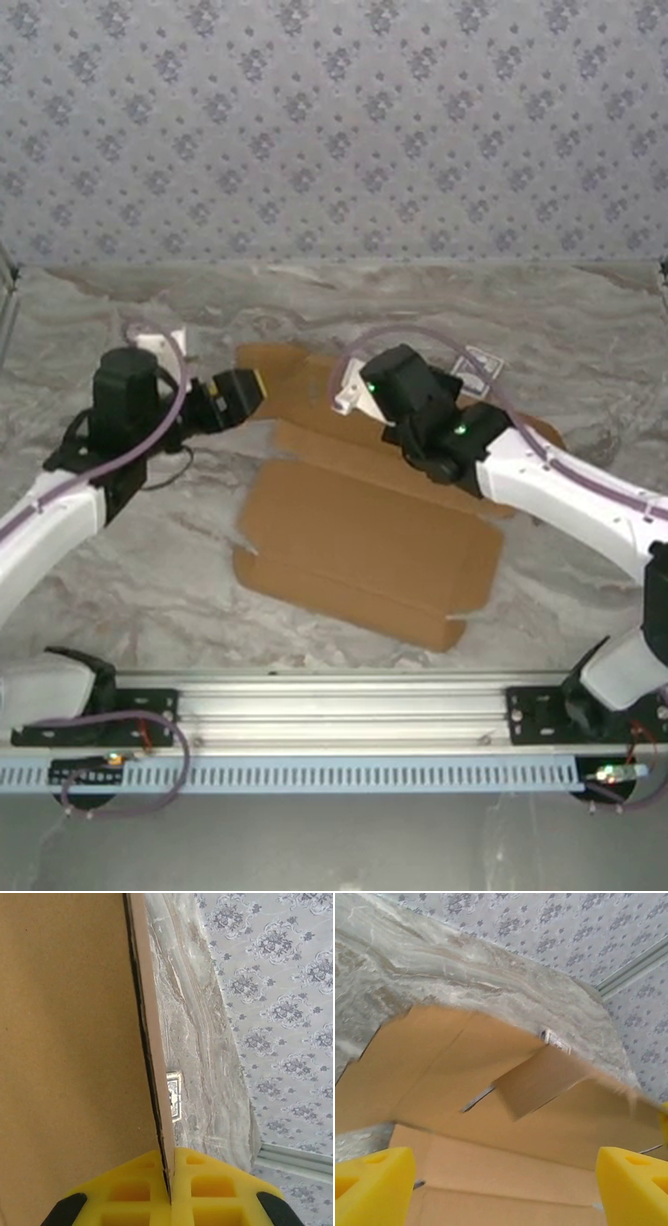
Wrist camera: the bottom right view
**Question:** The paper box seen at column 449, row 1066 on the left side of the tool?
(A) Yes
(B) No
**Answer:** (A)

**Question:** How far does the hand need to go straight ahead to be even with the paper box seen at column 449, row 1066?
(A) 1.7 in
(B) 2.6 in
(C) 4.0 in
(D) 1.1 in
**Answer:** (C)

